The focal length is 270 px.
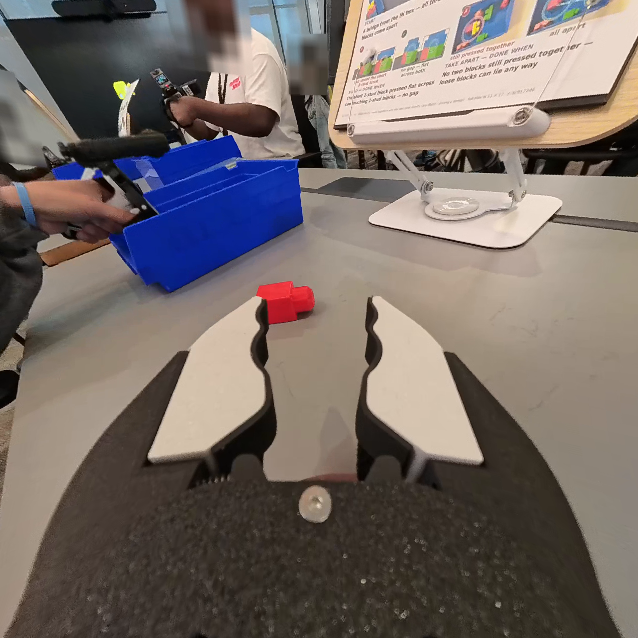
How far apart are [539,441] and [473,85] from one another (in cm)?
30.6

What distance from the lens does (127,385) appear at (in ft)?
0.856

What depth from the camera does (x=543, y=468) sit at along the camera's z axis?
59 millimetres

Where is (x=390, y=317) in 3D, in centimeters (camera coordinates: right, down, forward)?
(2.9, -0.1, 10.9)

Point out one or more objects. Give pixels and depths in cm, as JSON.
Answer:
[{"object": "grey table", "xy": [449, 310], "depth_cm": 25.3}, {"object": "white stand", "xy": [466, 214], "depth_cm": 37.9}]

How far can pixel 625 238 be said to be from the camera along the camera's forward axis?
28.2cm

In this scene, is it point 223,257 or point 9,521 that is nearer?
point 9,521

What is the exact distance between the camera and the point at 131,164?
1309 mm

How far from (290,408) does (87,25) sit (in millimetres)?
4271

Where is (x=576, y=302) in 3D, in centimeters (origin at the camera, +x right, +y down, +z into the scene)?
(22.1, -1.4, 22.9)

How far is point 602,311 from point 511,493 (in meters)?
0.254

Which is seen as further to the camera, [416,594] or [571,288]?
[571,288]

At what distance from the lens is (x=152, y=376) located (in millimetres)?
264

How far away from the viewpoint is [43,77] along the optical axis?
8.177 feet

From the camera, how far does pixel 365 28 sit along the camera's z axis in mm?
333

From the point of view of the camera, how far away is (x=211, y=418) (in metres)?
0.069

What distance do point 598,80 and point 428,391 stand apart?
11.09 inches

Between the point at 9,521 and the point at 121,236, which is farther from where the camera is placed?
the point at 121,236
